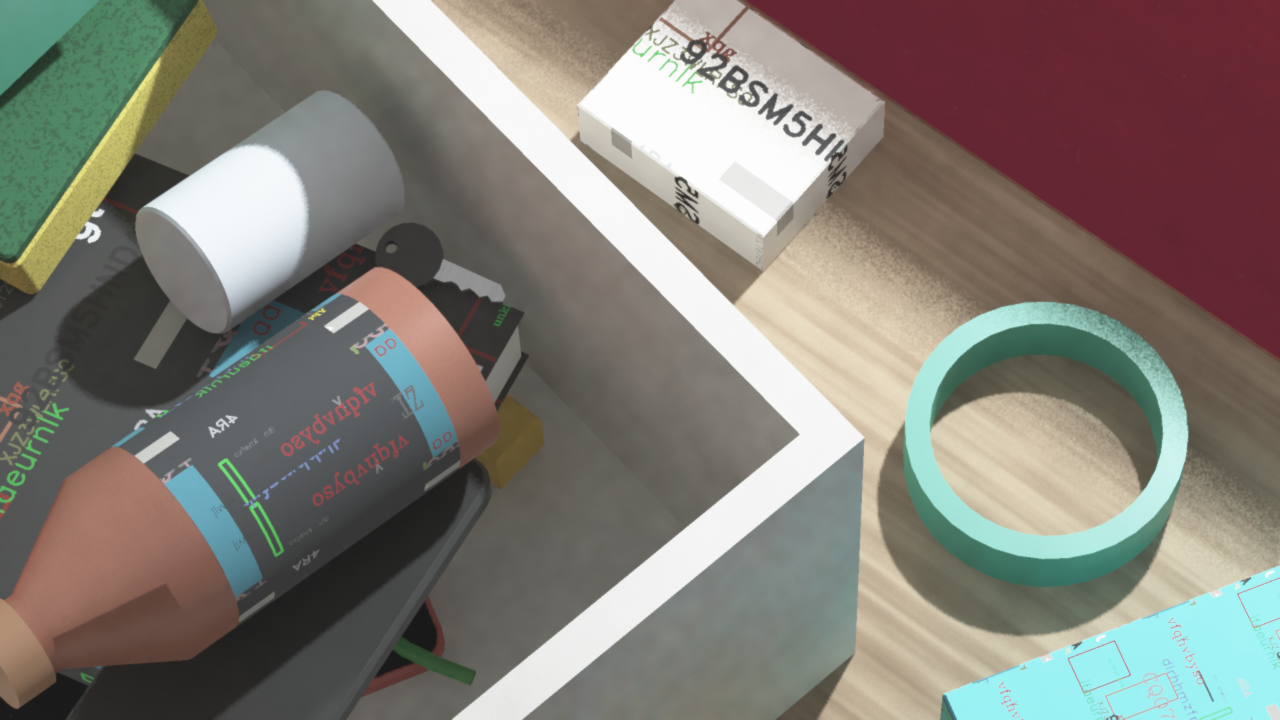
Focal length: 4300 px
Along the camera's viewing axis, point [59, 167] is 1.3 m out.
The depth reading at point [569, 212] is 1.3 m.
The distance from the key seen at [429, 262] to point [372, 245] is 0.1 m.
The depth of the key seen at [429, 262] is 1.4 m.
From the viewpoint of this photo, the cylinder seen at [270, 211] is 1.3 m away.
